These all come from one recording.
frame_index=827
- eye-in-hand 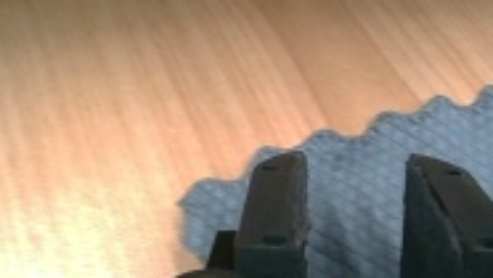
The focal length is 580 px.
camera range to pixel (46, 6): 0.154 m.
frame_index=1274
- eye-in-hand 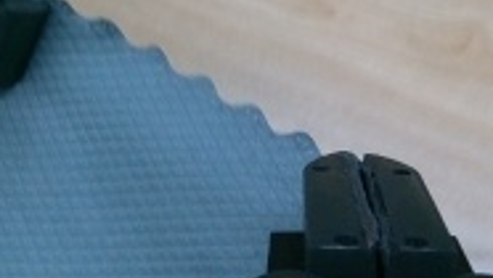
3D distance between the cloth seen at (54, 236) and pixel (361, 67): 0.113 m.
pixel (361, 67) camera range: 0.193 m.
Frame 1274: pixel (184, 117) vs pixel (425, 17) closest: Pixel (184, 117).
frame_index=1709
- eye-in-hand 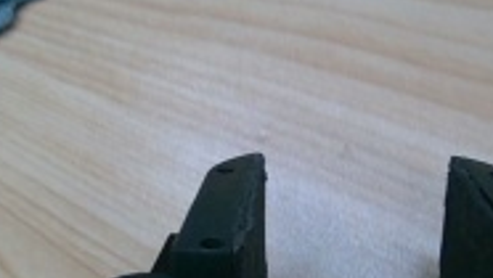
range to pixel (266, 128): 0.136 m.
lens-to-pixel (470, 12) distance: 0.150 m.
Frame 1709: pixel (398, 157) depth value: 0.125 m.
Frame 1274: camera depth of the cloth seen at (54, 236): 0.128 m.
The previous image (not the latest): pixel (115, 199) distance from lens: 0.126 m.
